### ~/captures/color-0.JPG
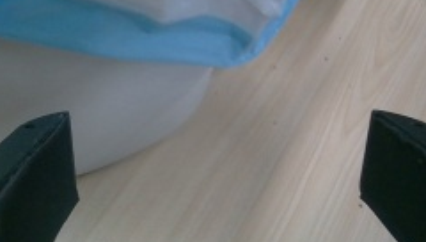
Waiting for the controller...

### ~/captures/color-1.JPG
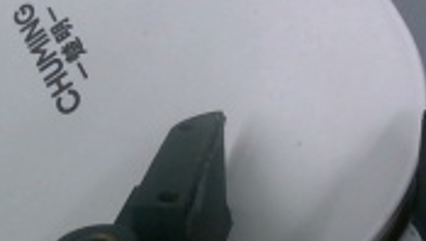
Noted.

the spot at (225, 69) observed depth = 12 centimetres
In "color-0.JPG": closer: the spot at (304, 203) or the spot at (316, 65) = the spot at (304, 203)
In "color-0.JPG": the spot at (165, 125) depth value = 28 centimetres
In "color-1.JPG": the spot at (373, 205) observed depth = 10 centimetres
